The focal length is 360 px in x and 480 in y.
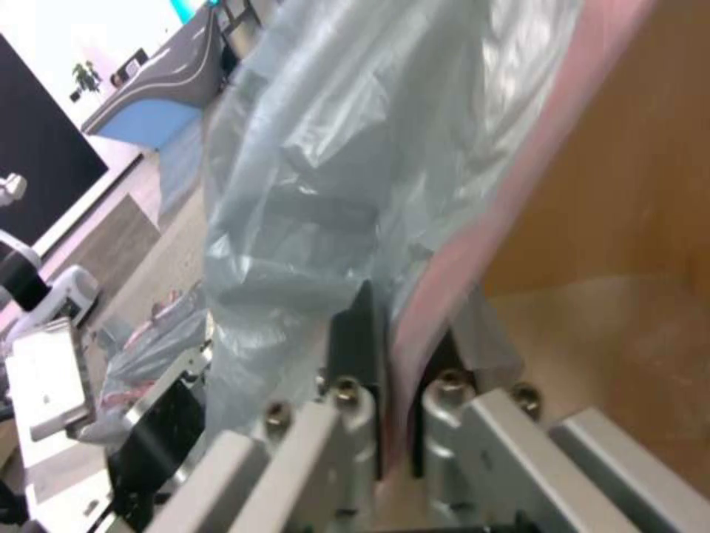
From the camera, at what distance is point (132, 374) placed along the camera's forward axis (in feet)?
2.658

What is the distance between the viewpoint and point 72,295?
1.946 meters

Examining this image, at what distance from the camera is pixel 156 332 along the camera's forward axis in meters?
0.868
